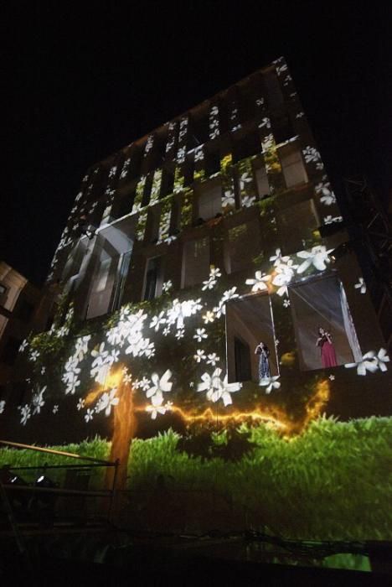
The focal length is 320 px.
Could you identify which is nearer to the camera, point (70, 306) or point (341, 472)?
point (341, 472)

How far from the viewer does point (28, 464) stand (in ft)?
30.1

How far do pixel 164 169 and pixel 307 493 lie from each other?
43.7 ft

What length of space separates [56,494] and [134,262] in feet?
27.4

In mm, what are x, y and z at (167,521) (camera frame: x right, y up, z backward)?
(-556, -4507, -6375)

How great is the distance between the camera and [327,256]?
25.7 ft

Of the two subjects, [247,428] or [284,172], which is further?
[284,172]

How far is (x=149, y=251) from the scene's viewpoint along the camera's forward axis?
11.8 meters

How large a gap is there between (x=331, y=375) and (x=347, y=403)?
60cm

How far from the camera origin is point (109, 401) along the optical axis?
884 centimetres

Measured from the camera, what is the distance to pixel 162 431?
296 inches

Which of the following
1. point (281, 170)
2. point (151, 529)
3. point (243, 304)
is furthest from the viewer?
point (281, 170)

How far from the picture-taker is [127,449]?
25.5ft

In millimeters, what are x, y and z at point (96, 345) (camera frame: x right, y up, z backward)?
(-3187, -1681, -10328)

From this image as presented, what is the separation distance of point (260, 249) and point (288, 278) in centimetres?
143

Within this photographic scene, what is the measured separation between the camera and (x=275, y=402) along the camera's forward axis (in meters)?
6.57

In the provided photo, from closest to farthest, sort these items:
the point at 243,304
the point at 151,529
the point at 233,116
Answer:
the point at 151,529 → the point at 243,304 → the point at 233,116

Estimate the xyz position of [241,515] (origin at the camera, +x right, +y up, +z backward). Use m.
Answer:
(0.82, -3.97, -5.77)

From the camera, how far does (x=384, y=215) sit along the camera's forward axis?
7.19 metres

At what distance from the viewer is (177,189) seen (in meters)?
13.1

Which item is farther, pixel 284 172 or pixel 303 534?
pixel 284 172

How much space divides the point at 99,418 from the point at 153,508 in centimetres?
288

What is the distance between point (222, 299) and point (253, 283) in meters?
0.94
